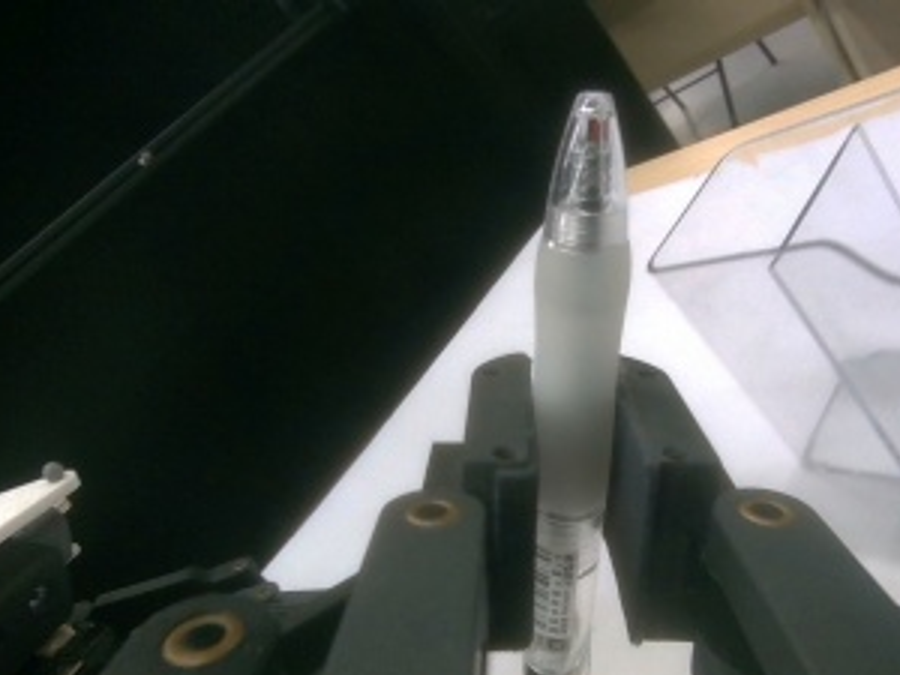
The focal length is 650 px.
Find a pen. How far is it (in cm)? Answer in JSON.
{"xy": [577, 346], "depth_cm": 8.2}
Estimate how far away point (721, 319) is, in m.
0.197
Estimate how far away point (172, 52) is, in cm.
115.6
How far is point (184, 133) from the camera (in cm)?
114.5
